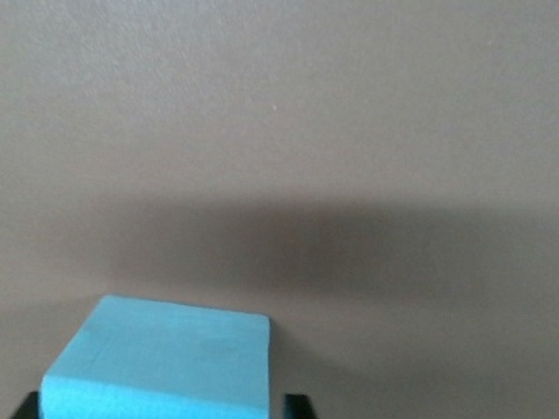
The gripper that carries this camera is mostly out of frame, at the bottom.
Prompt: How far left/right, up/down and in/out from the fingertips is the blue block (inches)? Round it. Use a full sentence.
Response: The displacement from the fingertips to the blue block in the end-effector frame is 0 inches to the left, 1 inch up and 1 inch back.

